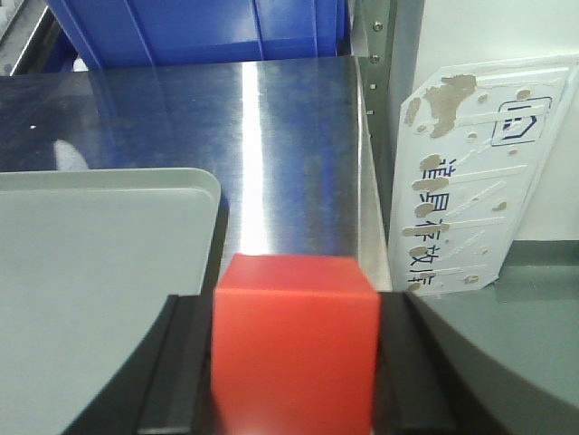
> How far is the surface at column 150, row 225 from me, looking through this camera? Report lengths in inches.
14.4 inches
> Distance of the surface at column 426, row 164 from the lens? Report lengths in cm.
87.9 centimetres
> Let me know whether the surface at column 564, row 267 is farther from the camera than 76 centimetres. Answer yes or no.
Yes
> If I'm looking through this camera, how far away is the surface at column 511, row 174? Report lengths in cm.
91.4 centimetres
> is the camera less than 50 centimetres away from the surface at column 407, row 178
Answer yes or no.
No
